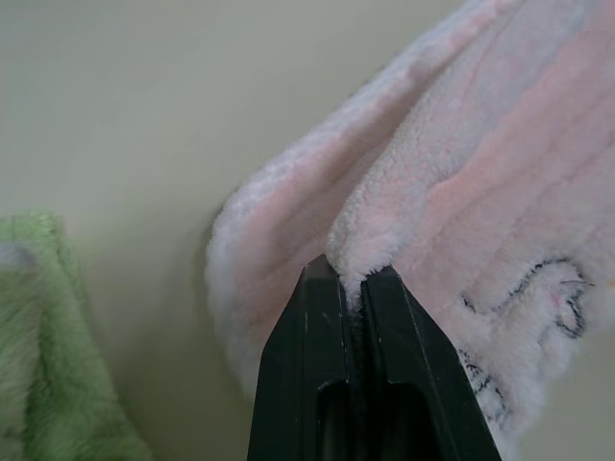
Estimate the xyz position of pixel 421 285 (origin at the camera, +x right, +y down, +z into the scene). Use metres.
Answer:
(0.031, 0.014, 0.102)

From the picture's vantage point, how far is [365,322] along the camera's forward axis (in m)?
0.07

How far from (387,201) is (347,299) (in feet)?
0.08

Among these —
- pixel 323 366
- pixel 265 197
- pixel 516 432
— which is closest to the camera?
pixel 323 366

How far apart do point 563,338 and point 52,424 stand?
0.14m

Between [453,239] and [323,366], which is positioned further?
[453,239]

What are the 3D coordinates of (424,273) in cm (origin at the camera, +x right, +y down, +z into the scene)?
(3.2, 1.1, 10.3)

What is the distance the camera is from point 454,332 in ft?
0.32

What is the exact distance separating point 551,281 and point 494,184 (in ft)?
0.10

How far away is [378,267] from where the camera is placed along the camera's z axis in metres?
0.08

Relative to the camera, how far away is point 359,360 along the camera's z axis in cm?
7.1

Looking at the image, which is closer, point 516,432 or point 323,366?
point 323,366

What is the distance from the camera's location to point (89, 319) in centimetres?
13.5

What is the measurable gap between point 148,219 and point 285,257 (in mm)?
70

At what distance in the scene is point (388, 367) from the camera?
0.06m

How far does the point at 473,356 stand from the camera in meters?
0.10

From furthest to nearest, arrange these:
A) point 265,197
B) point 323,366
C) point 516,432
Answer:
point 265,197 → point 516,432 → point 323,366

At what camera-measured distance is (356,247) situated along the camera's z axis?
7.9cm

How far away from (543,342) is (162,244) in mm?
127

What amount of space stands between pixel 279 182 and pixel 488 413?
8.7cm

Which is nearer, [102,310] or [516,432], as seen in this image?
[516,432]

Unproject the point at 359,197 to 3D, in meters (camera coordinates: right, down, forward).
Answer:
(0.012, -0.008, 0.084)

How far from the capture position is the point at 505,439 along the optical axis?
90 millimetres
